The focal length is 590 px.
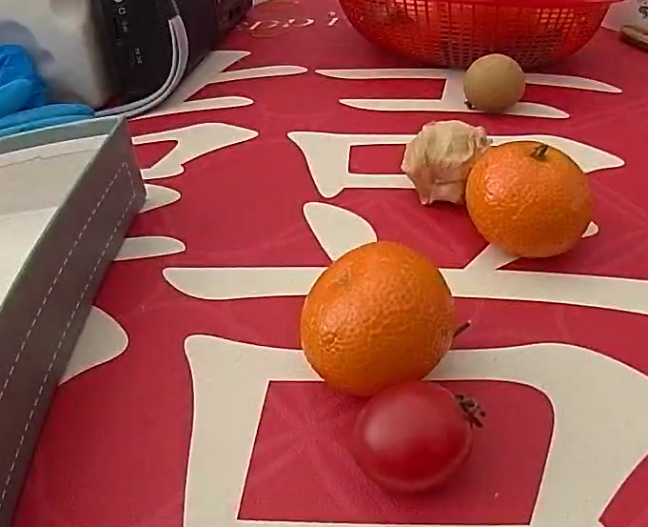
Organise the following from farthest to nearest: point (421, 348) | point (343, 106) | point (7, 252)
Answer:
point (343, 106) > point (7, 252) > point (421, 348)

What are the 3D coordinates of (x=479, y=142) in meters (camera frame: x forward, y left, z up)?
(0.176, -0.047, 0.039)

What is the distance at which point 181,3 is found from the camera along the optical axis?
0.908 feet

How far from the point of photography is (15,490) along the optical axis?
12.2 cm

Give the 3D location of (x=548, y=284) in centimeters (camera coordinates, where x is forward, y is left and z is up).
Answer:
(15.7, -6.3, -0.4)

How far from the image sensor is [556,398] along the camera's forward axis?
0.13 meters

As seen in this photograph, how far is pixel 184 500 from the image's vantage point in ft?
0.39

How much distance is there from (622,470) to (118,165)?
0.17 metres

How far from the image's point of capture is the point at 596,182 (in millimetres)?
195

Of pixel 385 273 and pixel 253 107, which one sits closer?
pixel 385 273

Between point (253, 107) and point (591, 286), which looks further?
point (253, 107)

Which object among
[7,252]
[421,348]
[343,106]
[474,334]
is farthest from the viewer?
[343,106]

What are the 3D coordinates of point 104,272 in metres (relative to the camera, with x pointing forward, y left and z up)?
(0.181, 0.071, 0.000)

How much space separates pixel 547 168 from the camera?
0.15 meters

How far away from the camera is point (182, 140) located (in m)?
0.25

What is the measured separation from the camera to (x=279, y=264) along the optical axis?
0.17 m

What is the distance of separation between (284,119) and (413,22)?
0.247 ft

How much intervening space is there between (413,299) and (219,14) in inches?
10.90

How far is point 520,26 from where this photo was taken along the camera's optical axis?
241 millimetres

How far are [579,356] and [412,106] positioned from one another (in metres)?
0.15

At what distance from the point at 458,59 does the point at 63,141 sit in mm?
178

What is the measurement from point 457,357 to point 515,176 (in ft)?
0.17
